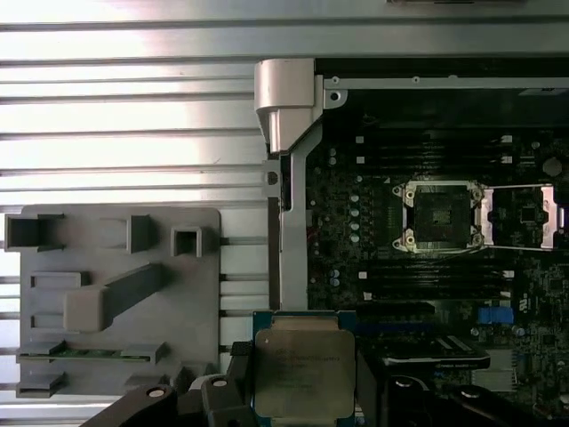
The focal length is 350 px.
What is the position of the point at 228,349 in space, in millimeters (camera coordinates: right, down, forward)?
(-61, 146, 391)

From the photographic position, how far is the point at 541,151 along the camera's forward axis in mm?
364

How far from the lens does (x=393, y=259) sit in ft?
1.200

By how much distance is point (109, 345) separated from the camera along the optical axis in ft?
1.258

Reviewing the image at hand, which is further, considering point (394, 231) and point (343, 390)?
point (394, 231)

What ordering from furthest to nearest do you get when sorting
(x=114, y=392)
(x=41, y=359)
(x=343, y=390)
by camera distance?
(x=114, y=392)
(x=41, y=359)
(x=343, y=390)

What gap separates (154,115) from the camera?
1.275 feet

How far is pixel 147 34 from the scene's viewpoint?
1.273ft

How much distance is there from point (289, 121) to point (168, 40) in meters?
0.254

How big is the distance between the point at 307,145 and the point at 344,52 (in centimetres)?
21.3

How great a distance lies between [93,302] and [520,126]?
16.58 inches

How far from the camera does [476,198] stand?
0.359 meters

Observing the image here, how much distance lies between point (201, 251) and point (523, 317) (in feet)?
1.117

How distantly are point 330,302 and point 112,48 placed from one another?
1.199 ft

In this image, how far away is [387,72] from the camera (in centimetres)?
21.5

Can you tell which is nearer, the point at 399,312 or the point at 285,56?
the point at 399,312

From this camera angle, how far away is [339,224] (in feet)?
1.198

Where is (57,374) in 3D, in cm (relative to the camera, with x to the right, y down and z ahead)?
(-24.7, 17.2, 38.2)

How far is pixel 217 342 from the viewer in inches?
15.12

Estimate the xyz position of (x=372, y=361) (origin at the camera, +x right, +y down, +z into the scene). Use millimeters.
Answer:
(34, 55, 133)

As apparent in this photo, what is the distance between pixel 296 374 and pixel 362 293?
23.0 cm

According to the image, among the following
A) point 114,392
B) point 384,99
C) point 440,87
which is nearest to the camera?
point 440,87
